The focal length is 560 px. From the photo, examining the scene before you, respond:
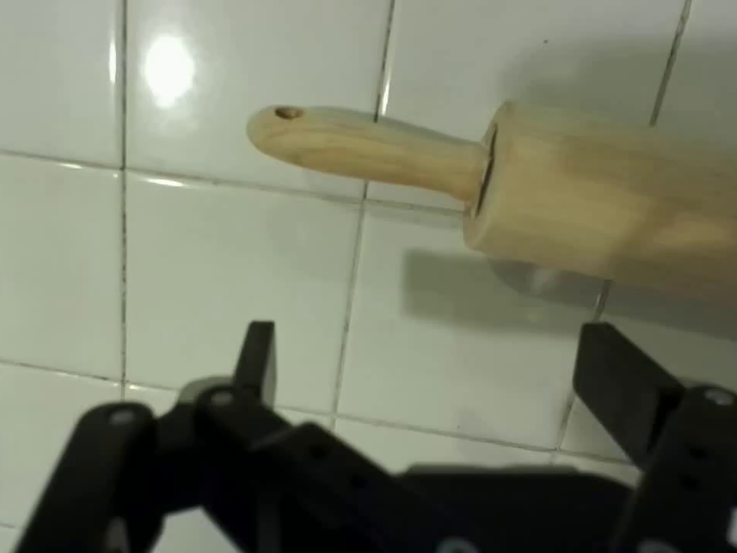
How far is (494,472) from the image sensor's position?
0.326 ft

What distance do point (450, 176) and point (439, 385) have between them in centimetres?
11.5

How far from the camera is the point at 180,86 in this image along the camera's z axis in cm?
23.7

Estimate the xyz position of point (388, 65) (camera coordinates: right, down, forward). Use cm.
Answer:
(0.8, -8.6, 23.2)

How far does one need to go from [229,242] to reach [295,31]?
0.316ft

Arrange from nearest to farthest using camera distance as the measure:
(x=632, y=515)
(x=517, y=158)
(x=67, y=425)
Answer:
(x=632, y=515) → (x=517, y=158) → (x=67, y=425)

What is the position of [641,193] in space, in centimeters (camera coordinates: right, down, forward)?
(8.9, -2.7, 19.3)

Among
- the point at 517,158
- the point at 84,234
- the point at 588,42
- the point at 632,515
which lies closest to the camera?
the point at 632,515

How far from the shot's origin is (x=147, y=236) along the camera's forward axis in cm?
26.1

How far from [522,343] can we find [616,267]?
7.3 centimetres

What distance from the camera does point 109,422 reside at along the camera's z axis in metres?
0.102

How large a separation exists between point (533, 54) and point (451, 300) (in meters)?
0.109

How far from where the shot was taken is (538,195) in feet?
0.637

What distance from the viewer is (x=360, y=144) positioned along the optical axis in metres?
0.205

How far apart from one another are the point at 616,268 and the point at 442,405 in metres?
0.112

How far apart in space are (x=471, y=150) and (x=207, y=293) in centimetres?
14.1

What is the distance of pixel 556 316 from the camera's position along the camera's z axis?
267 mm

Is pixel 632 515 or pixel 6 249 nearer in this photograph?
pixel 632 515

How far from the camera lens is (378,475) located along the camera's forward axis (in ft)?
0.287

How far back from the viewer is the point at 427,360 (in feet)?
0.907

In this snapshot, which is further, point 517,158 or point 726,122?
point 726,122

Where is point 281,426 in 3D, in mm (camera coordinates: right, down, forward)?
(-17, 29, 106)

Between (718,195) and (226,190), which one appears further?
(226,190)
